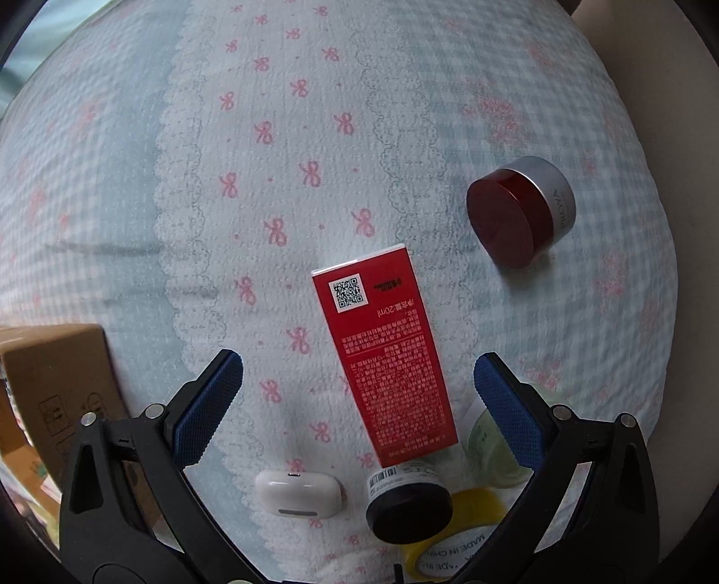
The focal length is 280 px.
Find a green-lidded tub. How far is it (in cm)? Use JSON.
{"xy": [492, 449], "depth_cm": 11.6}
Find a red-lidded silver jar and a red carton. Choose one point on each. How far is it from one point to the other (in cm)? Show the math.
Red-lidded silver jar: at (521, 211), depth ≈ 10.9 cm
Red carton: at (387, 355), depth ≈ 11.1 cm
Gap across the image ≈ 8.8 cm
Depth gap = 11.1 − 10.9 = 0.2 cm
Distance = √(gap across the image² + depth gap²) = √(8.8² + 0.2²) = 8.8 cm
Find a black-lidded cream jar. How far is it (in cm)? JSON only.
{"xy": [407, 506], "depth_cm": 11.0}
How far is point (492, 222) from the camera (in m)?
0.133
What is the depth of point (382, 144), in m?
0.146
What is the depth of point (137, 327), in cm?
13.8
